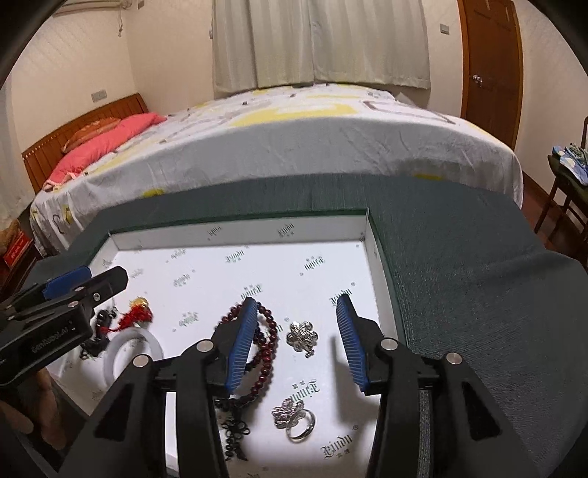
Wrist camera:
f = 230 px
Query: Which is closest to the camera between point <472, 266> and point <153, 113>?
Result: point <472, 266>
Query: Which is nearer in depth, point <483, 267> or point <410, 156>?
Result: point <483, 267>
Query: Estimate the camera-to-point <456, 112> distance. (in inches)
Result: 51.0
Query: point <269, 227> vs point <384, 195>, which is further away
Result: point <384, 195>
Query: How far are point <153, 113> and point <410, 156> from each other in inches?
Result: 63.7
